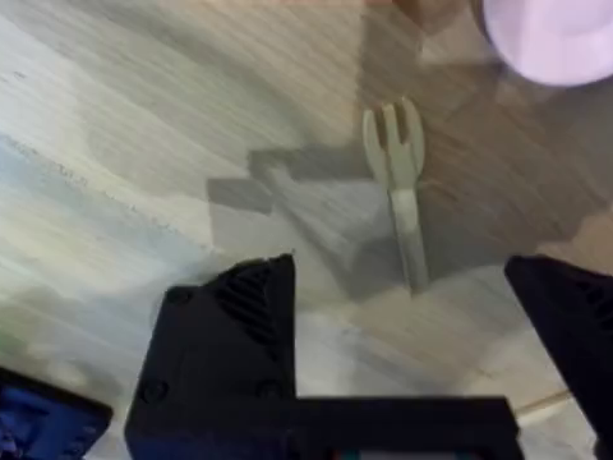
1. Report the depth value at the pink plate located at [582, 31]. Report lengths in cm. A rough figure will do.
approximately 18 centimeters
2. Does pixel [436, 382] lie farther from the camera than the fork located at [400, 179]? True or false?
true
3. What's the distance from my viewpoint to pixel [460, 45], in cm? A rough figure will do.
approximately 18 centimeters
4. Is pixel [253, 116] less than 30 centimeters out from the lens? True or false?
true
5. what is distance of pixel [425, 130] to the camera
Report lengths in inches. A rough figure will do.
approximately 8 inches
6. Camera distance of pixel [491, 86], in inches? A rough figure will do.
approximately 8 inches
